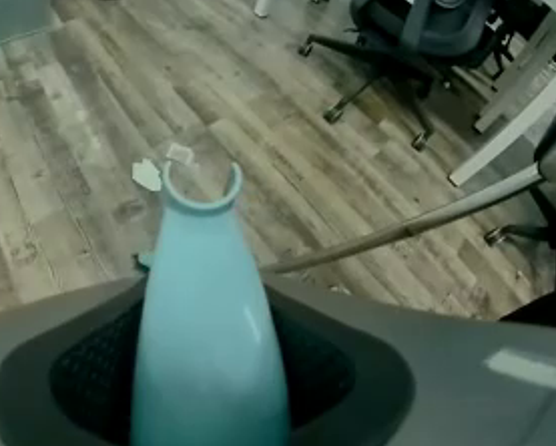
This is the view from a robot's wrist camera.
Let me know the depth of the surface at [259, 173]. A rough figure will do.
Roughly 36 inches

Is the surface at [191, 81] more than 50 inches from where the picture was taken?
No

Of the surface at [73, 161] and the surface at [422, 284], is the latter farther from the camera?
Yes

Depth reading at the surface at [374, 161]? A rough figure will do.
Roughly 43 inches

